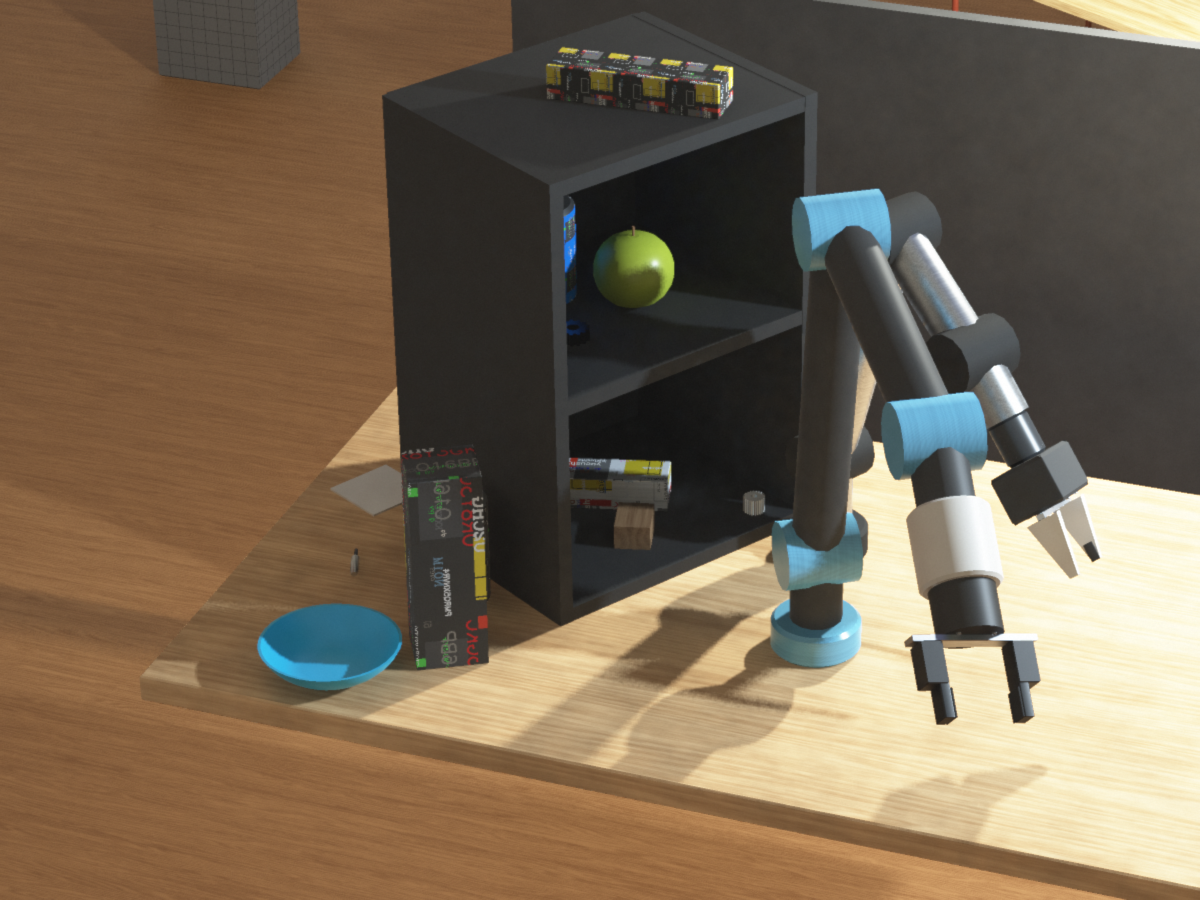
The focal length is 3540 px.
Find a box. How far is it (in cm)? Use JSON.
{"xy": [445, 556], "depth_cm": 347.9}
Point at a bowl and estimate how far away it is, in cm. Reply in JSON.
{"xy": [330, 645], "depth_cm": 357.5}
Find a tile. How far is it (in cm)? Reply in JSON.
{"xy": [373, 490], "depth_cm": 384.9}
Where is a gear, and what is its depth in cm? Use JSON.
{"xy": [754, 503], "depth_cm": 375.6}
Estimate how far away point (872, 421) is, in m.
4.34
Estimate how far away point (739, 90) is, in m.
3.55
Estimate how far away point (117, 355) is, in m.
5.59
